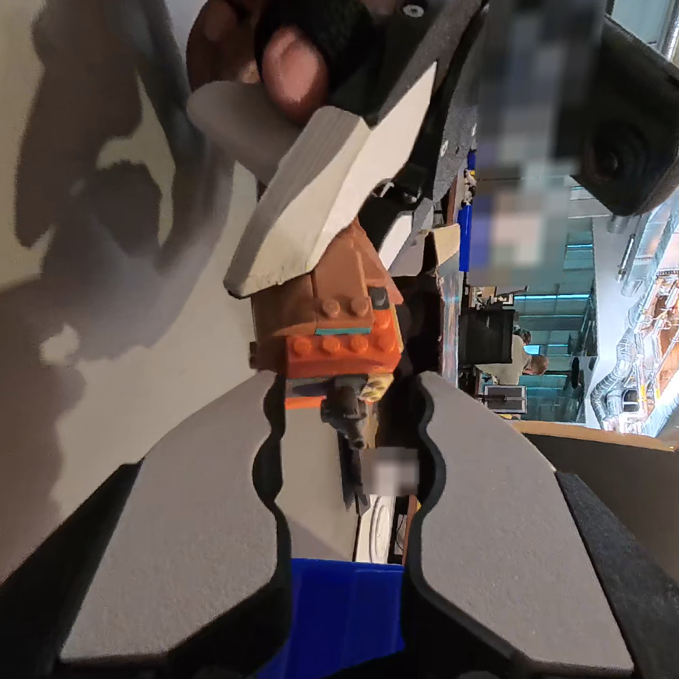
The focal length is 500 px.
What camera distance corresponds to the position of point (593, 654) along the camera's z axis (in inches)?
2.29

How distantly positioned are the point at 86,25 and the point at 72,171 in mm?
52

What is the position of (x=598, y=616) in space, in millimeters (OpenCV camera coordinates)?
(35, 38, 63)

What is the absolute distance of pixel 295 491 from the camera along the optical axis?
0.356 meters

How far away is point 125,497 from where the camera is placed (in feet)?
0.273

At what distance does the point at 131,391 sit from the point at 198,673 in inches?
6.33

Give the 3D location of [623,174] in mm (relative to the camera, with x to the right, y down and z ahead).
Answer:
(105, -57, 195)

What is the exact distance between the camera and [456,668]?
0.211 ft

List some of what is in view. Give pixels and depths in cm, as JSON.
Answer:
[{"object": "dark pin", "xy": [347, 414], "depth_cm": 14.5}]

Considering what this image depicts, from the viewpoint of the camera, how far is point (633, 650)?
5.9cm

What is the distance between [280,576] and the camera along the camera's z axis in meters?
0.069

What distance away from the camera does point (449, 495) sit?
0.085 metres

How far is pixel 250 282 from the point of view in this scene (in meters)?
0.137
